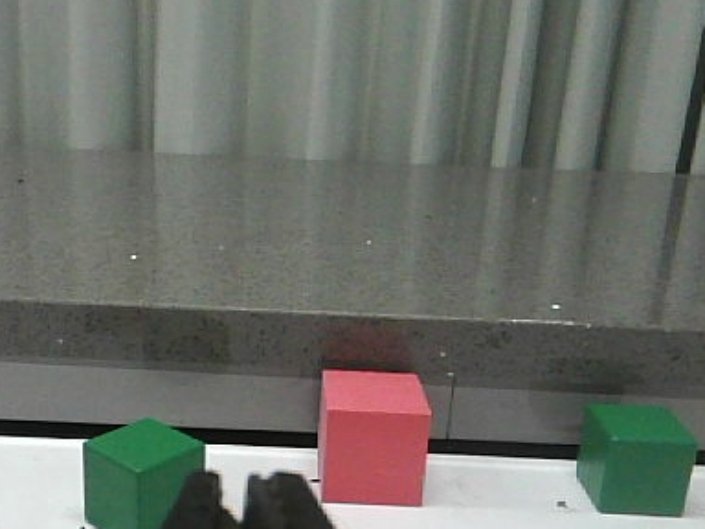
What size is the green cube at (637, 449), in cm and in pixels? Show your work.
Actual size: about 6.3 cm
Edge pixels: (632, 512), (641, 406)
Size in the image = sqrt((641 - 632)^2 + (512 - 406)^2) = 106 px
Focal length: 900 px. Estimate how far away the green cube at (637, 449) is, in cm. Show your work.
Depth = focal length * actual size / size in the image = 900 * 6.3 / 106 = 53.5 cm
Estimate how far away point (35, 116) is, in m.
1.177
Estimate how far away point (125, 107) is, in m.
1.177
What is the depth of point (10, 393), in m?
0.597
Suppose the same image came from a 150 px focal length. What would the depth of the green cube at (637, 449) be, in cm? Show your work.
Depth = focal length * actual size / size in the image = 150 * 6.3 / 106 = 8.9 cm
